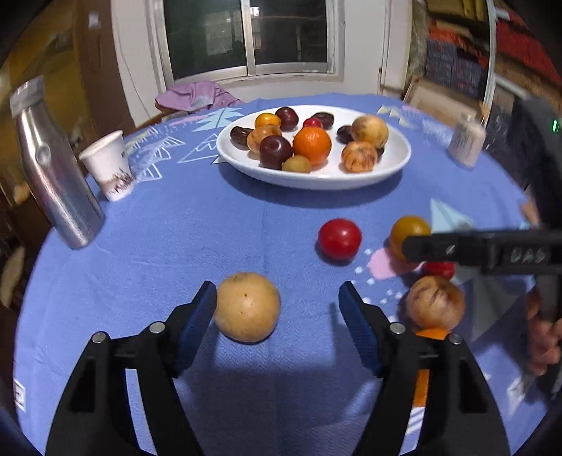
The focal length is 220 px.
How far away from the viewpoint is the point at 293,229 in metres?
0.188

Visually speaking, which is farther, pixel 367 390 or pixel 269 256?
pixel 269 256

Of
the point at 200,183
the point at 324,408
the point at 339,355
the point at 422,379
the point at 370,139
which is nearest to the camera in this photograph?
the point at 422,379

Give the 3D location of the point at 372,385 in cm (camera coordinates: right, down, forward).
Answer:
(5.8, 9.5, 9.8)

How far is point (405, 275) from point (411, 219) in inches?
1.77

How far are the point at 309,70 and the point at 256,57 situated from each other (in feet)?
1.196

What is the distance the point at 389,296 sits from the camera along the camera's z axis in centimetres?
13.9

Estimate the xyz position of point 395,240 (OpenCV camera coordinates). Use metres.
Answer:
(0.090, 0.007, 0.148)

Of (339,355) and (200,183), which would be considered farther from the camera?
(200,183)

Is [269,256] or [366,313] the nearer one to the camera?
[366,313]

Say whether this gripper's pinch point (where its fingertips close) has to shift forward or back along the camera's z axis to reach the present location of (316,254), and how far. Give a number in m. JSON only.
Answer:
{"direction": "forward", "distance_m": 0.039}

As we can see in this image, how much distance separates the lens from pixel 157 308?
14.0 centimetres

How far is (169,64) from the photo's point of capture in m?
0.940

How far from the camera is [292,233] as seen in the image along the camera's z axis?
0.185m

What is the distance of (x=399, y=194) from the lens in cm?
21.6

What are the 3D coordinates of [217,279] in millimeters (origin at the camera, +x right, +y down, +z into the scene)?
(-45, 37, 157)

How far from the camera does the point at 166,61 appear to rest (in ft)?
3.008

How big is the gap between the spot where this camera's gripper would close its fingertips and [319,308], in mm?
35

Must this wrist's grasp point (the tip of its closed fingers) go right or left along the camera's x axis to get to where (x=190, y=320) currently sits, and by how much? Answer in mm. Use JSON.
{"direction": "left", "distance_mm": 35}

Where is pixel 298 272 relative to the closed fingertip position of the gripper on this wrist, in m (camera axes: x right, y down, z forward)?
(0.016, -0.004, 0.029)

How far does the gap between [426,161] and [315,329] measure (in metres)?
0.314

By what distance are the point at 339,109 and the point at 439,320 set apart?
35.9cm

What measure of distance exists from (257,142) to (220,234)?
121mm

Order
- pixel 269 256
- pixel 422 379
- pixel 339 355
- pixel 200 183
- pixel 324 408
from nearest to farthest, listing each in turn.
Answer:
pixel 422 379 < pixel 324 408 < pixel 339 355 < pixel 269 256 < pixel 200 183

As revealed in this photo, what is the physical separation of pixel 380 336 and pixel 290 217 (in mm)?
143

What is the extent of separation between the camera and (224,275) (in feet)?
0.524

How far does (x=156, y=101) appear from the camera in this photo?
2.648 feet
